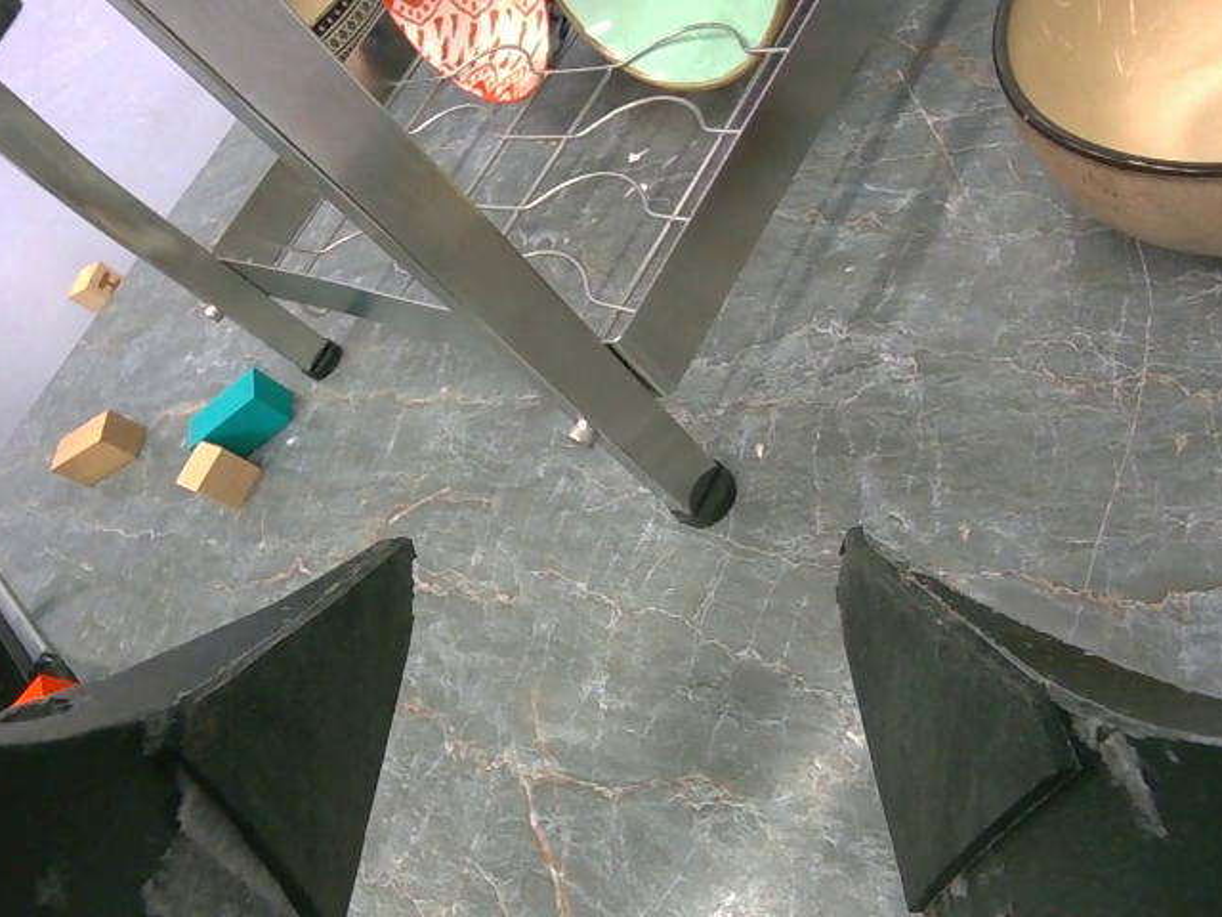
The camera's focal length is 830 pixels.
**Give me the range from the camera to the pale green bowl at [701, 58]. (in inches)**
About 13 inches.

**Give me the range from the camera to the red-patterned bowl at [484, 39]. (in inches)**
About 16 inches.

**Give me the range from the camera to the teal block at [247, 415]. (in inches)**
About 17 inches.

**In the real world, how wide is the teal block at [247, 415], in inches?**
roughly 2 inches

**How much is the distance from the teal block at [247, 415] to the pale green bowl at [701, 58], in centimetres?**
Estimated: 28 centimetres.

